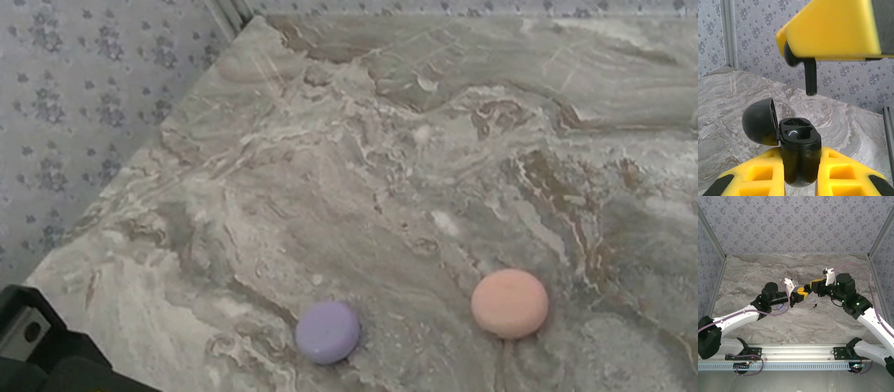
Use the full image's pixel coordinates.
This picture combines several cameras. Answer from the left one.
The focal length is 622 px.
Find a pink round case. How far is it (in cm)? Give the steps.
Position in the image: (509, 303)
Endpoints: (471, 304), (547, 304)
Apparent size = 547 - 471 = 76 px
True size ~ 4.8 cm
Depth = focal length * true size / apparent size = 622 * 4.8 / 76 = 39.3 cm
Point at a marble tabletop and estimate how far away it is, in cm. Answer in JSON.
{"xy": [406, 146], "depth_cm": 57.2}
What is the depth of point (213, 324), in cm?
54.1
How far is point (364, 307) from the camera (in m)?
0.48
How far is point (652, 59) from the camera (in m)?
0.51
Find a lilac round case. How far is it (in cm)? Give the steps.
Position in the image: (329, 330)
Endpoints: (304, 355), (351, 308)
Apparent size = sqrt((351 - 304)**2 + (355 - 308)**2) = 66 px
True size ~ 4.9 cm
Depth = focal length * true size / apparent size = 622 * 4.9 / 66 = 46.2 cm
